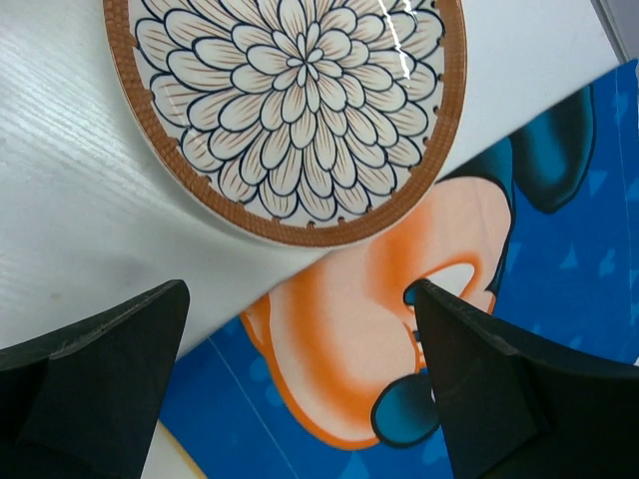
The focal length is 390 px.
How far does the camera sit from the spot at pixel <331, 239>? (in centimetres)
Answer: 21.7 cm
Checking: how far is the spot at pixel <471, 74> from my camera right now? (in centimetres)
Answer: 30.1 cm
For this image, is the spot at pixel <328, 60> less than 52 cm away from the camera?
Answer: yes
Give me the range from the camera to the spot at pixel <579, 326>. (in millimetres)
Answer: 448 mm
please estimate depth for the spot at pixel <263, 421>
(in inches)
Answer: 9.6 in
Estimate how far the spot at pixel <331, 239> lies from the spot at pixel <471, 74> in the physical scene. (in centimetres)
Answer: 19.1 cm
